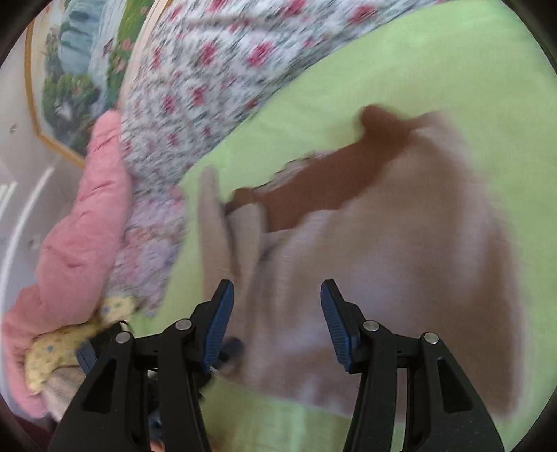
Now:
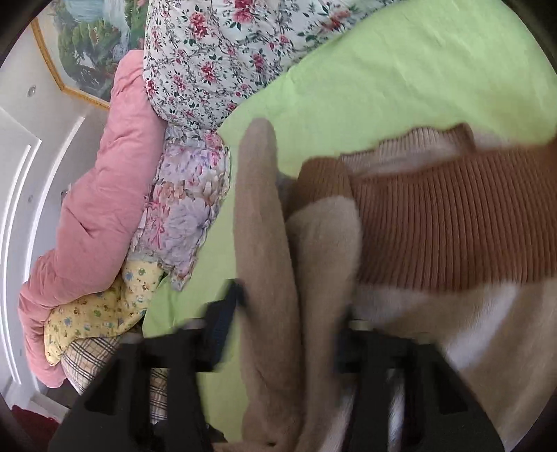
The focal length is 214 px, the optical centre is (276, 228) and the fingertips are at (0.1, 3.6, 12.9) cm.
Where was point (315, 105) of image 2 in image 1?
[241, 160]
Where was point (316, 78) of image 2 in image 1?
[241, 142]
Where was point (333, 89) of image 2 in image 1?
[250, 148]
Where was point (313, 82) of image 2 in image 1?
[239, 144]
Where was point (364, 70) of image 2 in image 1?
[266, 134]
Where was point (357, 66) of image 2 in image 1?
[263, 132]
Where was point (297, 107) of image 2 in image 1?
[231, 162]
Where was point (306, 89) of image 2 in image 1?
[235, 149]
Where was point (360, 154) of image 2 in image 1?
[262, 186]
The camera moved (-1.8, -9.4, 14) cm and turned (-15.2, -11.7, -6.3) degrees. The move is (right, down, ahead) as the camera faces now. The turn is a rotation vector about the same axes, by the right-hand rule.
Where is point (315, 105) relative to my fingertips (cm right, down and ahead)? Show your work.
Match in image 1: (241, 160)
Lens distortion: too large to triangulate
Depth by eye ≈ 25.2 cm
Right of the camera ≈ 5.3 cm
Down from the camera ≈ -16.5 cm
Offset = (right, down, depth) - fingertips = (5.3, -16.5, 25.2) - (0.1, 3.6, 12.9) = (5.2, -20.1, 12.3) cm
Between the fingers? no
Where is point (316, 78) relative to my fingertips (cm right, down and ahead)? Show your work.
Match in image 1: (241, 142)
Lens distortion: too large to triangulate
Depth by eye ≈ 23.1 cm
Right of the camera ≈ 5.5 cm
Down from the camera ≈ -20.0 cm
Offset = (right, down, depth) - fingertips = (5.5, -20.0, 23.1) - (0.1, 3.6, 12.9) = (5.4, -23.6, 10.2) cm
Between the fingers? no
